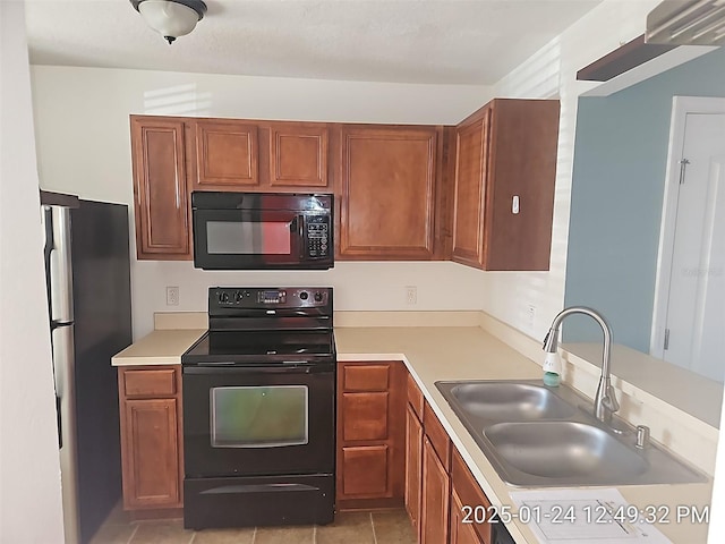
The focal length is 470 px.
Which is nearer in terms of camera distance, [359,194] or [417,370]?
[417,370]

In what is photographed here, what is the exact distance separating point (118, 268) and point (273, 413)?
1151 mm

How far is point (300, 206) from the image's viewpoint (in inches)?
96.5

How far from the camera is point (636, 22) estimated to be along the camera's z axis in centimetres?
153

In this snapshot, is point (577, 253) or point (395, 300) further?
point (395, 300)

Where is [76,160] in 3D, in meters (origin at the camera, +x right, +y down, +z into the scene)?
(-1.61, -0.63, 2.64)

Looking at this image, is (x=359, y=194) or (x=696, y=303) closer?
(x=696, y=303)

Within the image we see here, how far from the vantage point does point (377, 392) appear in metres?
2.40

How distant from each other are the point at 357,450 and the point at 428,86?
2.11m

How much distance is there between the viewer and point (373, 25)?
1.94 metres

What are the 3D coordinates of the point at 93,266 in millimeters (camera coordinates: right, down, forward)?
(-1271, -24, 2223)

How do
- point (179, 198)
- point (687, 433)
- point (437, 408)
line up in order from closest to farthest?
point (687, 433) < point (437, 408) < point (179, 198)

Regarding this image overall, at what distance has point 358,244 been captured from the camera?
2.58 m

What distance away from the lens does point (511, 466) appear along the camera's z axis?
1.26 metres

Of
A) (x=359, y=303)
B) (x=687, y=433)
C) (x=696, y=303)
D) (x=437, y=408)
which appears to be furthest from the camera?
(x=359, y=303)

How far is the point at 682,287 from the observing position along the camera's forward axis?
2.00 meters

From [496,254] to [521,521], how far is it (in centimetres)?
123

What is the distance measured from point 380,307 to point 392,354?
1.94ft

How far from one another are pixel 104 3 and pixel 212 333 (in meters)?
1.64

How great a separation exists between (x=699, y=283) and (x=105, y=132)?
3074mm

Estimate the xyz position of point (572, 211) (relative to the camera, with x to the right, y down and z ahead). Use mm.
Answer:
(853, -246, 1910)

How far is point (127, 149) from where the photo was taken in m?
2.66

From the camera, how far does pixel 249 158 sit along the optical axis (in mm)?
2457
